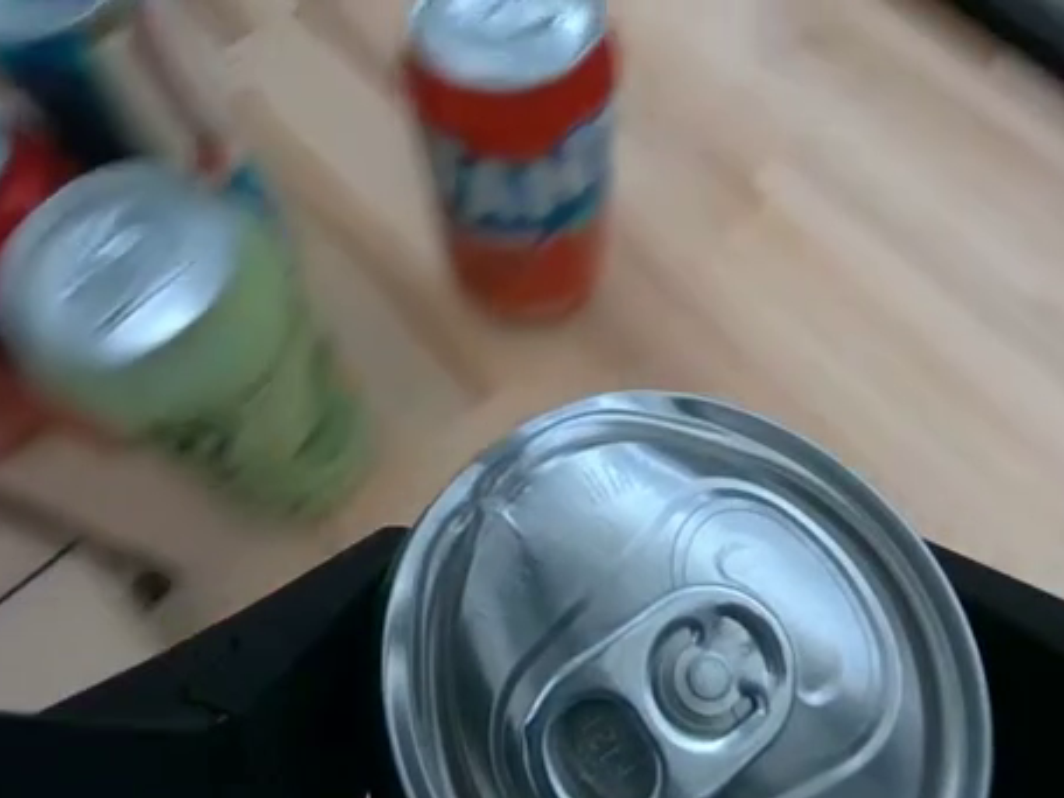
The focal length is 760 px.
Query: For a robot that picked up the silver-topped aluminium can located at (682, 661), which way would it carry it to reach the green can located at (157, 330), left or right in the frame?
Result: left
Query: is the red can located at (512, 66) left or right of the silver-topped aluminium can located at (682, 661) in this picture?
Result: left
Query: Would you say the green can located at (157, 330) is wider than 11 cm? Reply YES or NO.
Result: NO.
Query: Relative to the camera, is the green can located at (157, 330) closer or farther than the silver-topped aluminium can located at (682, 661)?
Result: farther
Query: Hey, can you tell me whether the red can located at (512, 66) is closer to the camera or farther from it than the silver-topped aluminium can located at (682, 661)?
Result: farther
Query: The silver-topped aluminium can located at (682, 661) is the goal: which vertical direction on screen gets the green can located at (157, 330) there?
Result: down
